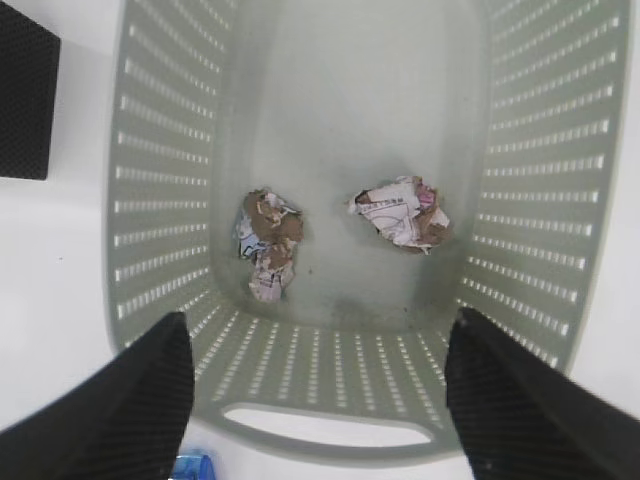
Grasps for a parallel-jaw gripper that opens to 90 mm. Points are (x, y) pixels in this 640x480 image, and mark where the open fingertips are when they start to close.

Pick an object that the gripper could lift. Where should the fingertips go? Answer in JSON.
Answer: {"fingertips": [[389, 291], [411, 128]]}

